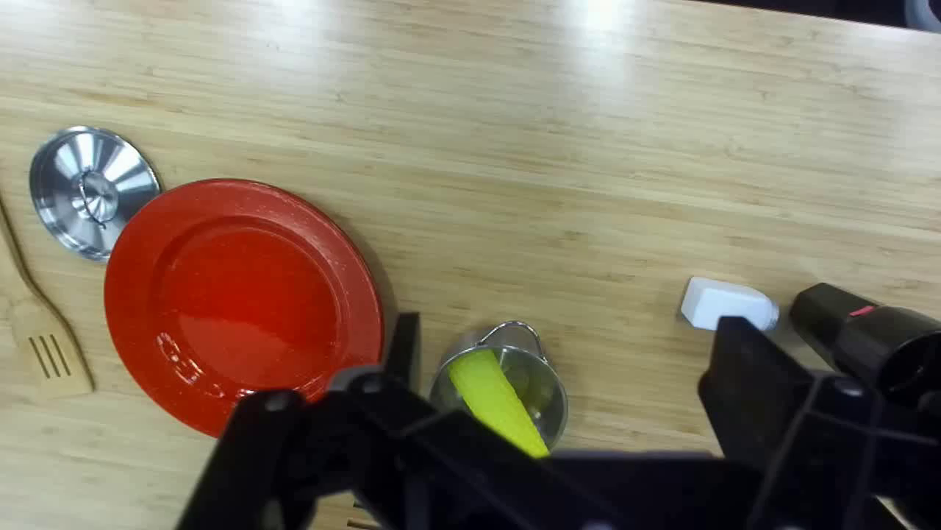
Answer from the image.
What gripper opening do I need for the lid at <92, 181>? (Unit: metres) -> Looks like 0.093 metres.
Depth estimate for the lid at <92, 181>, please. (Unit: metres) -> 0.467 metres, roughly.
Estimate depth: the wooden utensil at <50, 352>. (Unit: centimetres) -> I'd estimate 52.1 centimetres.
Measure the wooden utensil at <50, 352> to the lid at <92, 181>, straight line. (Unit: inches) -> The distance is about 7.2 inches.
